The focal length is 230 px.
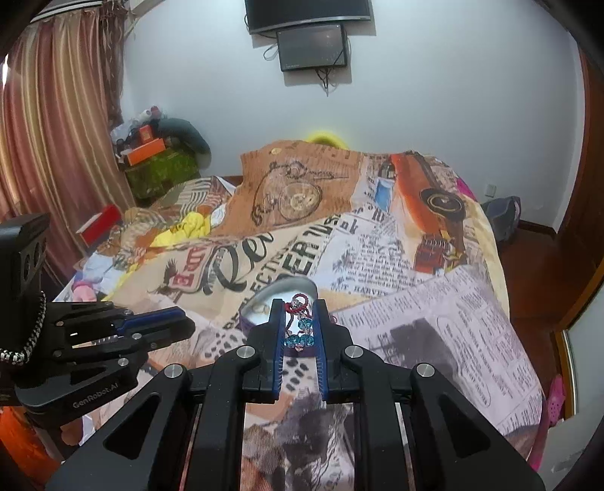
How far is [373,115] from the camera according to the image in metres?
1.190

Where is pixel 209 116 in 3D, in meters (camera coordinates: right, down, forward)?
(-0.634, -0.998, 1.459)

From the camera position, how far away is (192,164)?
1.670m

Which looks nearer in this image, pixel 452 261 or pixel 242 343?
pixel 242 343

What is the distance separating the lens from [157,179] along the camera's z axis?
138.7 centimetres

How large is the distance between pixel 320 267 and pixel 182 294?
22.6 centimetres

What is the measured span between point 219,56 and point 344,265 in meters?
1.672

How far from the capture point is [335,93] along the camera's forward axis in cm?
116.7

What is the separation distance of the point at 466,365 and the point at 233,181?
1.104 meters

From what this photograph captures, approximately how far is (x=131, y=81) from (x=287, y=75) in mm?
1540

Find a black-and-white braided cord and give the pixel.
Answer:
[36, 333]

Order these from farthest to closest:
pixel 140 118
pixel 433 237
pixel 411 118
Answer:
pixel 140 118 → pixel 411 118 → pixel 433 237

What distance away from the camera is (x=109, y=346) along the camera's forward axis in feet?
0.329

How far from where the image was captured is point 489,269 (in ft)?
1.241

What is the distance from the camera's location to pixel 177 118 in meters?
1.508

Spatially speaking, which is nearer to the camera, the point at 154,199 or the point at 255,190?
the point at 255,190

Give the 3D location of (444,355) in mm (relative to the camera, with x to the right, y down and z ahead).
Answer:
(164, 116, 197)

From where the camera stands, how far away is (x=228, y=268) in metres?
0.392
